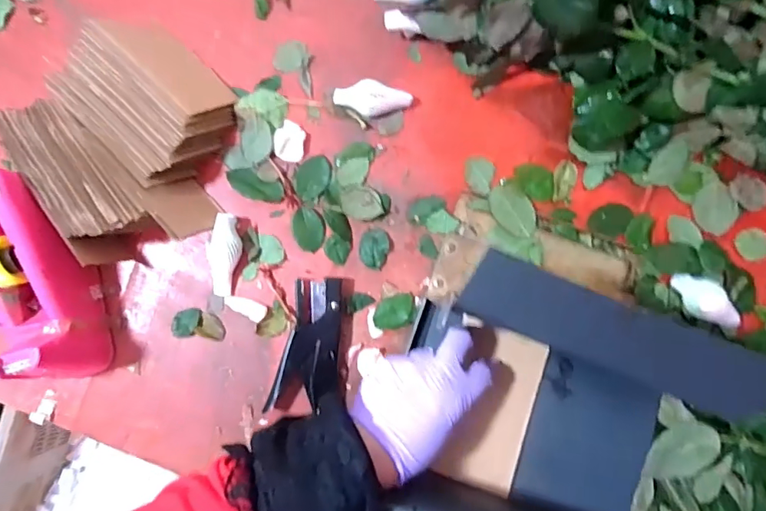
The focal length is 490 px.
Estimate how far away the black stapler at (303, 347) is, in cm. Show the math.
Edge pixels: (301, 279), (266, 413)
Actual size ≈ 14.5 cm
Size in pixels = √((301 - 266)² + (413 - 279)²) = 138 px
Distance = focal length · actual size / size in pixels = 490 · 14.5 / 138 = 51.5 cm
